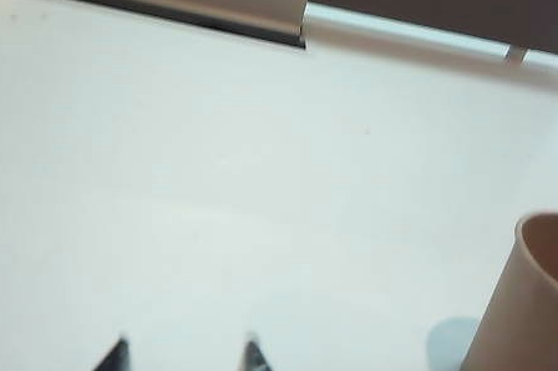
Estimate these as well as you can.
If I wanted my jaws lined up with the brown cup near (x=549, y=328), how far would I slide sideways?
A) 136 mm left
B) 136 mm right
B) 136 mm right
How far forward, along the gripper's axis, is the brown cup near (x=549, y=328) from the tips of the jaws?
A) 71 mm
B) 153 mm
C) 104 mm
C) 104 mm
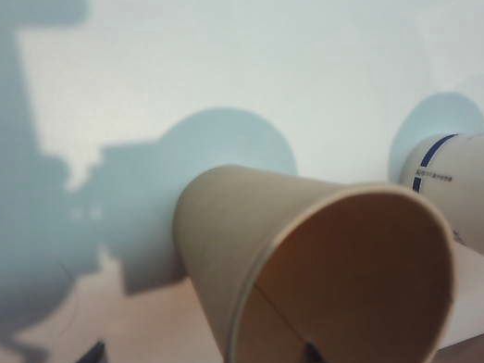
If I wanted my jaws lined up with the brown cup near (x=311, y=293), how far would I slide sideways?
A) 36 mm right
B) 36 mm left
A) 36 mm right
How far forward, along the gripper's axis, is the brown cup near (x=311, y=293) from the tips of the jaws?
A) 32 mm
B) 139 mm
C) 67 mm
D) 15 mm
C) 67 mm
